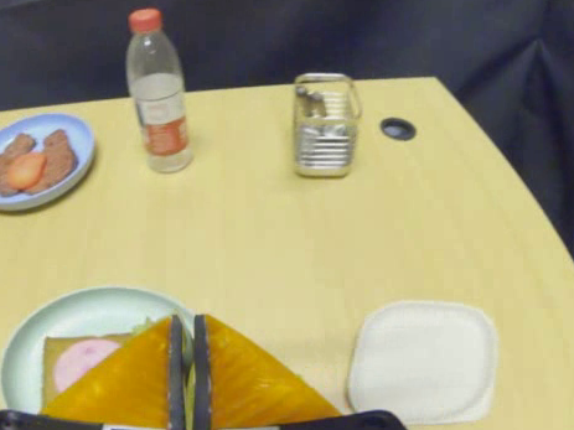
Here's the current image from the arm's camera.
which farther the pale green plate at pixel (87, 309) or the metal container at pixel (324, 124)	The metal container
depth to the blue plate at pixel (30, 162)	451 mm
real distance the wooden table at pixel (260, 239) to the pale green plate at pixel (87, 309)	194 mm
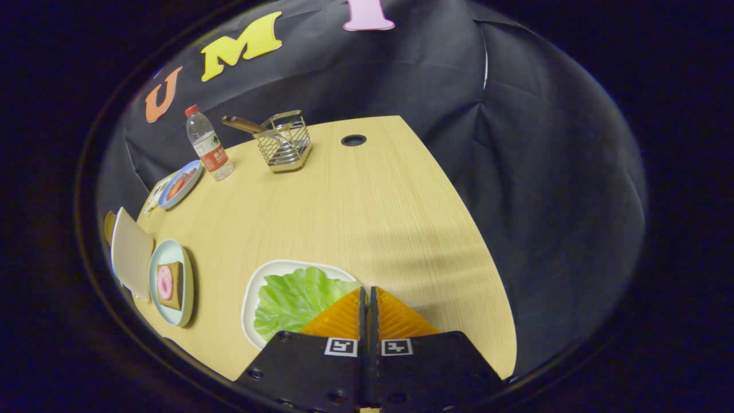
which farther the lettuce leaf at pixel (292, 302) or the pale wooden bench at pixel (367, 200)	The pale wooden bench
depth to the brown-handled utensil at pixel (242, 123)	201 mm
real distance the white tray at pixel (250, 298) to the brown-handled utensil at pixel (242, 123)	281 mm
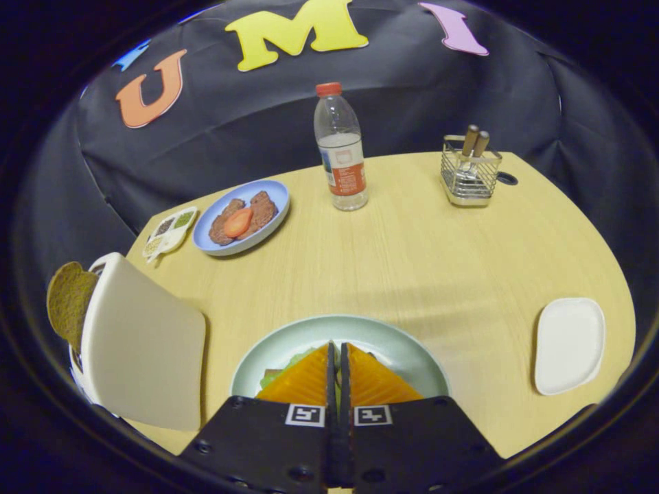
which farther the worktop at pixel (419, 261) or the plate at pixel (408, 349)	The worktop
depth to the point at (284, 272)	296 mm
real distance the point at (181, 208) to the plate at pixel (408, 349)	691 mm
